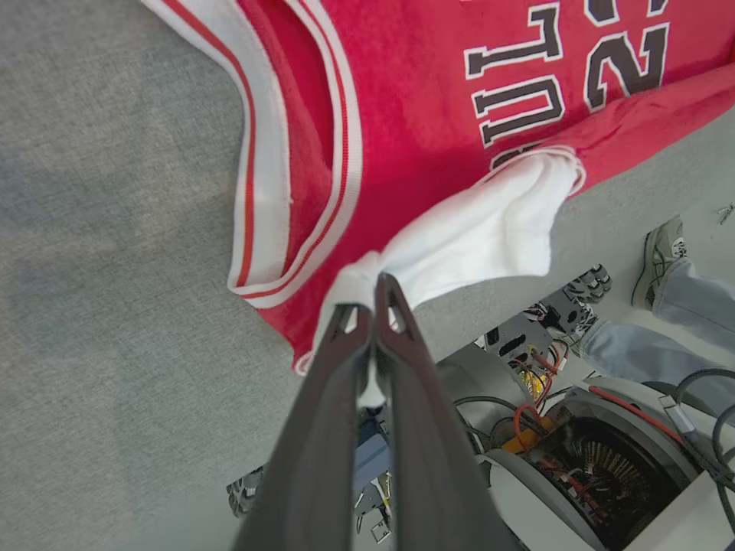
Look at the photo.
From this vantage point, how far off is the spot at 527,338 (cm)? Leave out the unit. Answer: 72.0
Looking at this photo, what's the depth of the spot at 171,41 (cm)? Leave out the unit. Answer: 12.6
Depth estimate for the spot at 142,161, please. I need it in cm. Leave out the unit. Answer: 13.6
